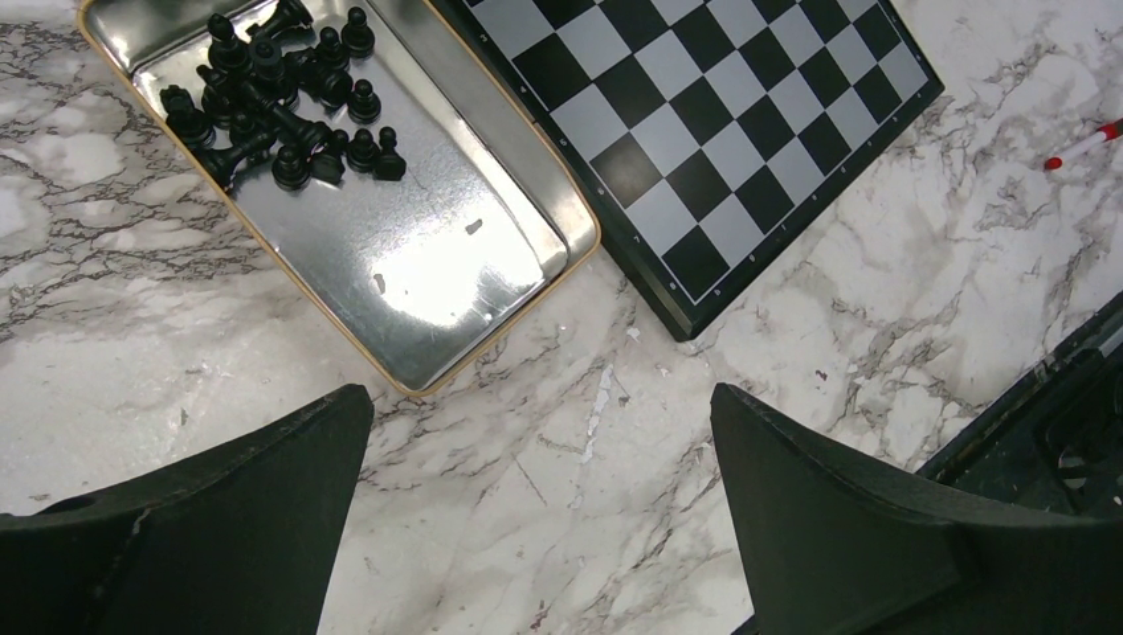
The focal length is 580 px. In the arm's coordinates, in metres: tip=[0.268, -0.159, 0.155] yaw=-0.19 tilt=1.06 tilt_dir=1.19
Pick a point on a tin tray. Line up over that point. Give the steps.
Tin tray: at (427, 257)
Spot straight below the gripper: (457, 406)
Offset right in the picture ≈ -0.018 m
Offset up in the picture ≈ 0.072 m
Picture right, in the arm's axes = (cos(yaw), sin(yaw)) = (cos(-0.19), sin(-0.19)) = (0.982, -0.189)
Picture up, in the arm's axes = (-sin(yaw), cos(yaw)) = (0.189, 0.982)
Move = offset right * picture right + offset up * picture up = -0.018 * (0.982, -0.189) + 0.072 * (0.189, 0.982) = (-0.004, 0.074) m
Target = tip + move = (0.268, -0.159) + (-0.004, 0.074) = (0.264, -0.085) m
Length of the move = sqrt((-0.004)^2 + 0.074^2) = 0.074 m
Lined up to begin with (within 0.02 m)? 0.074 >= 0.02, so no
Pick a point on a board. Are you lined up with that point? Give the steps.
Board: at (719, 106)
Spot straight below the gripper: (457, 406)
Offset right in the picture ≈ 0.143 m
Offset up in the picture ≈ 0.172 m
Picture right, in the arm's axes = (cos(yaw), sin(yaw)) = (cos(-0.19), sin(-0.19)) = (0.982, -0.189)
Picture up, in the arm's axes = (-sin(yaw), cos(yaw)) = (0.189, 0.982)
Move = offset right * picture right + offset up * picture up = 0.143 * (0.982, -0.189) + 0.172 * (0.189, 0.982) = (0.173, 0.142) m
Target = tip + move = (0.268, -0.159) + (0.173, 0.142) = (0.441, -0.017) m
Length of the move = sqrt(0.173^2 + 0.142^2) = 0.224 m
Lined up (within 0.02 m)? 0.224 >= 0.02, so no
